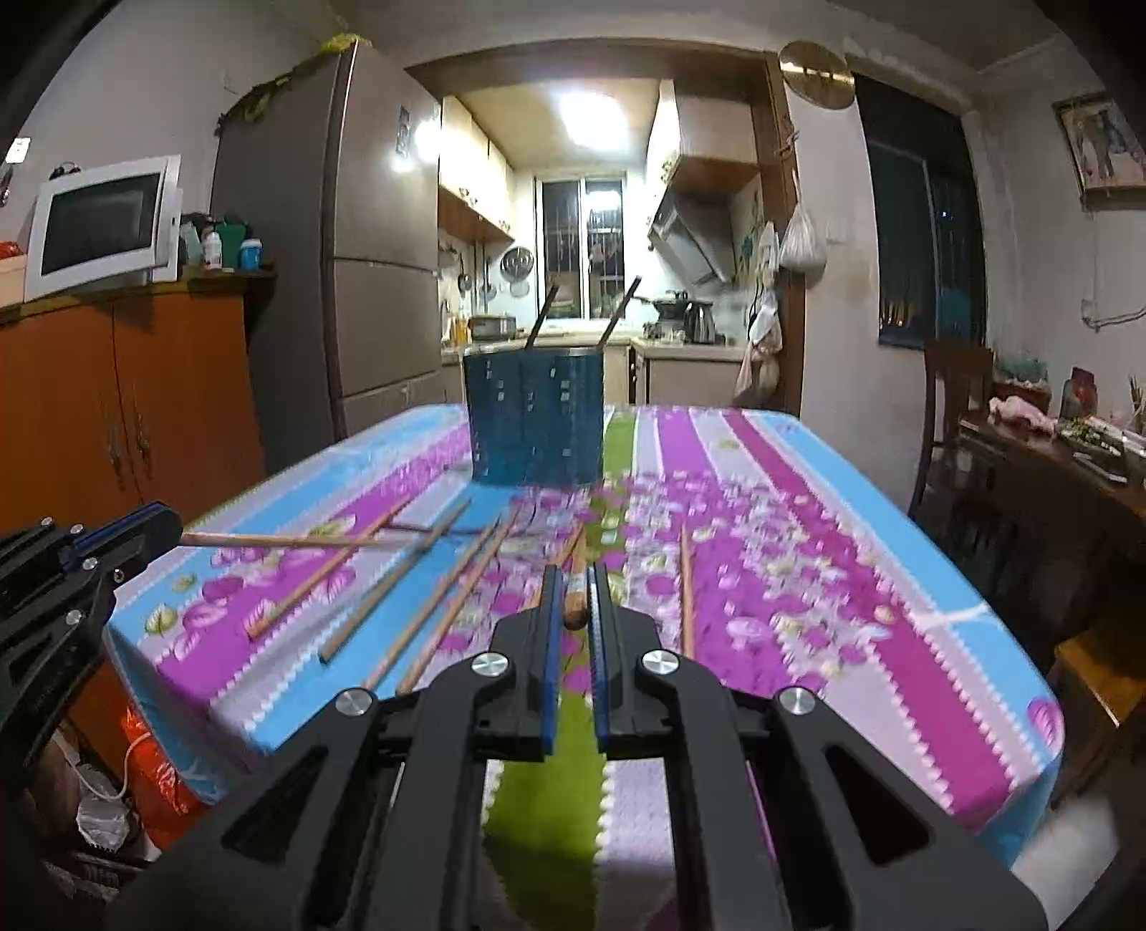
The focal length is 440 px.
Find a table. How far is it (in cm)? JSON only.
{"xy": [894, 573], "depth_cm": 27.3}
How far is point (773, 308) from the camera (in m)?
1.482
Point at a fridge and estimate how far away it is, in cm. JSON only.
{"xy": [373, 251], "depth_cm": 98.8}
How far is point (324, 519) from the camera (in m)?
0.394
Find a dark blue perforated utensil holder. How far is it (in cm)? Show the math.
Pixel: (533, 415)
Endpoints: (533, 346), (534, 485)
Apparent span = √((534 - 533)² + (485 - 346)²) = 139 px
True span ≈ 14.4 cm
Distance from the camera = focal length · true span / apparent span = 440 · 14.4 / 139 = 45.6 cm
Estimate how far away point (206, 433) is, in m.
0.751
